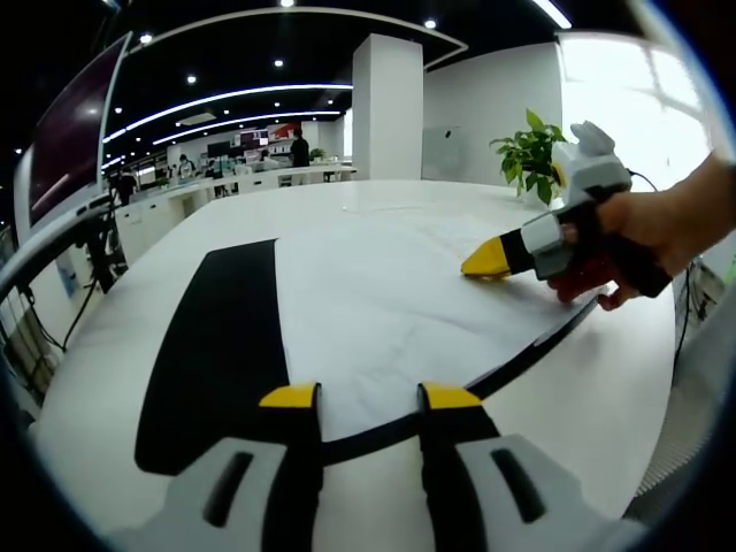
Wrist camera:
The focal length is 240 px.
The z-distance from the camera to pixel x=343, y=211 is 49.5 cm.
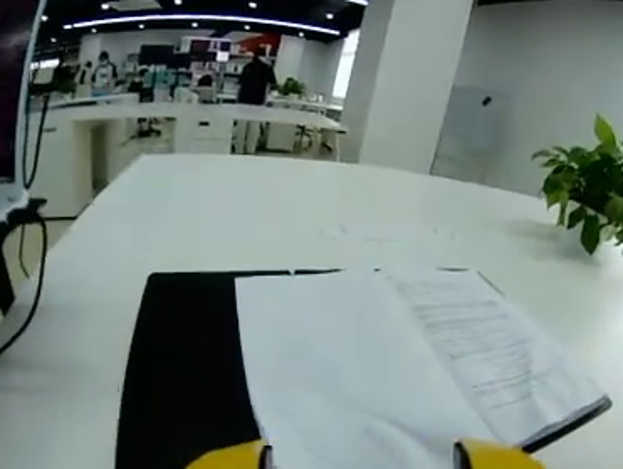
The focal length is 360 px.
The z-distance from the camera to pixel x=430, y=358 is 31.5 cm.
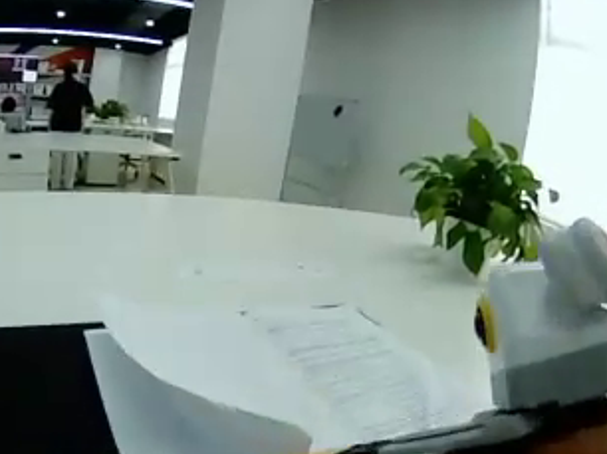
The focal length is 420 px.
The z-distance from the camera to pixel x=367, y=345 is 47.7 cm.
